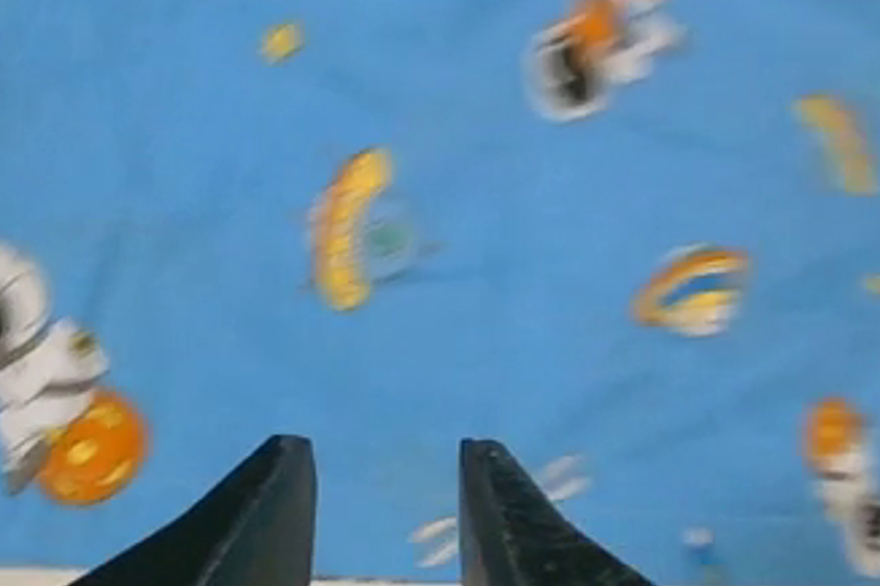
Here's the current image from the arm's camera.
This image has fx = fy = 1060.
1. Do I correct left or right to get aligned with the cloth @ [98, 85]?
Left.
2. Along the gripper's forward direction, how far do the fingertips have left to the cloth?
184 mm.
